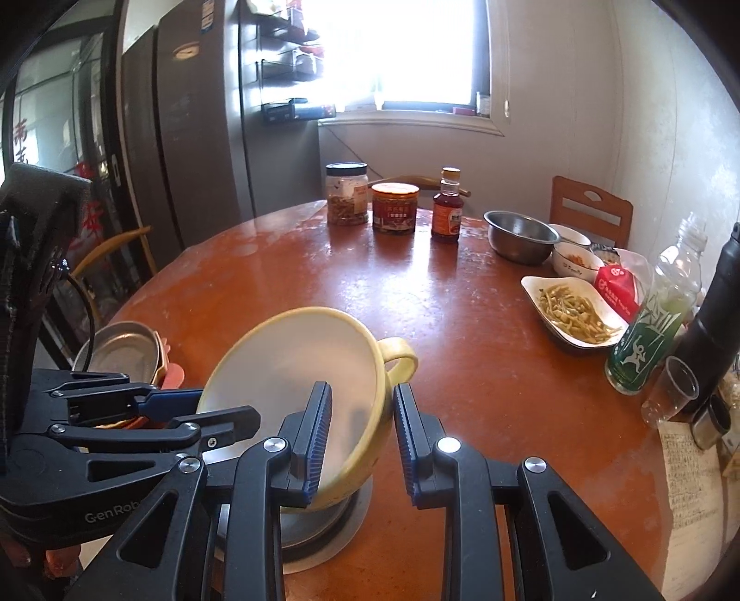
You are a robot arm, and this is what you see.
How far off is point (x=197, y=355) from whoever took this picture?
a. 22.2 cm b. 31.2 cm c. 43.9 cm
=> b
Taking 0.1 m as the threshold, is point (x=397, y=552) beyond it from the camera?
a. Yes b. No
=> a
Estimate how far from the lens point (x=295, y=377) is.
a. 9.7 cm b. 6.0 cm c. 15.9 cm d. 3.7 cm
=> c
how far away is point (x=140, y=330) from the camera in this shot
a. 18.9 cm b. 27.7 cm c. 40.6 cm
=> b
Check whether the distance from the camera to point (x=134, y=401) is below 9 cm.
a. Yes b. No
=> b
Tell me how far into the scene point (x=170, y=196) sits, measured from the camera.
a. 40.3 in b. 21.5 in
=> a
